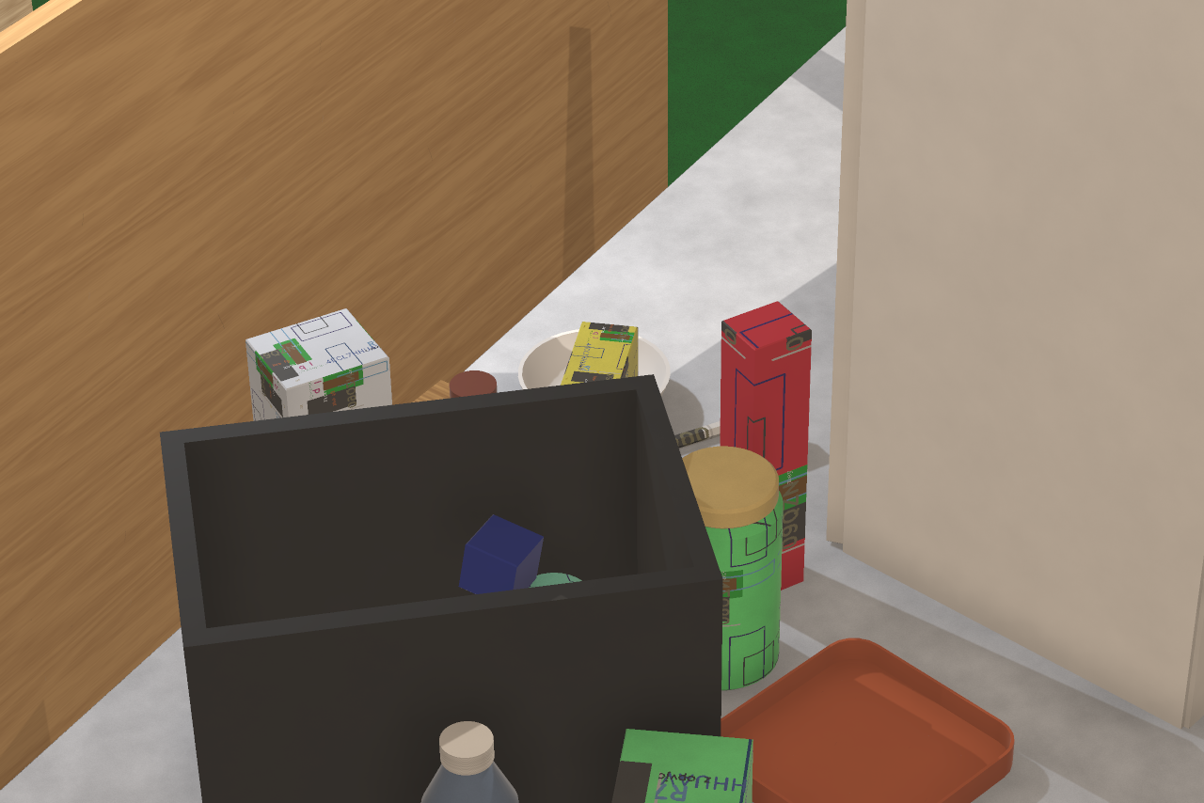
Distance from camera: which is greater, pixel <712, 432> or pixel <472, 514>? Pixel <712, 432>.
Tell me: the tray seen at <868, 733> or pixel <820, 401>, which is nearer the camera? The tray seen at <868, 733>.
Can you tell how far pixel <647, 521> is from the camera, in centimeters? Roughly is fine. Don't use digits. One hundred eighty-seven centimetres.
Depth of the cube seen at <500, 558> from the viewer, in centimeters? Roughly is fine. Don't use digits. One hundred eighty-three centimetres.
